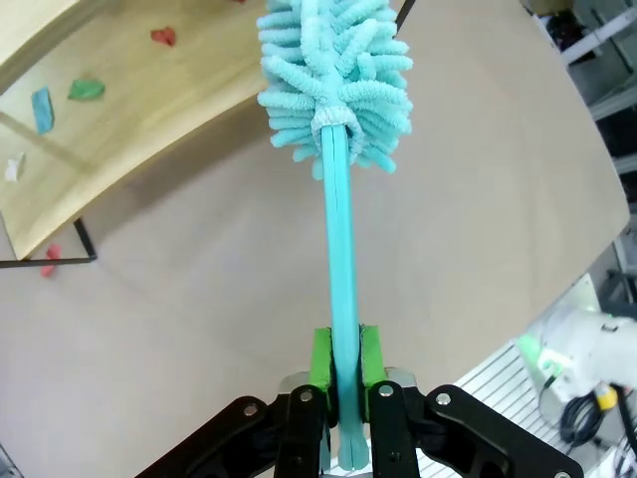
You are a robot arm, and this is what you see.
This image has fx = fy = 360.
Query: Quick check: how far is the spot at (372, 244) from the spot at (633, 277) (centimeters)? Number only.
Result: 186.2
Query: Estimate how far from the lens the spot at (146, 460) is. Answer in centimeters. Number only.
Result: 40.5
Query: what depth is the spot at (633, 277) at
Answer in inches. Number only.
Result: 55.3
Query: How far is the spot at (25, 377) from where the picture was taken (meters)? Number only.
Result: 0.384
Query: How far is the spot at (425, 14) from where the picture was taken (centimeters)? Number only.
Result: 46.1
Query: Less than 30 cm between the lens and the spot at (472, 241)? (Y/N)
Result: N.
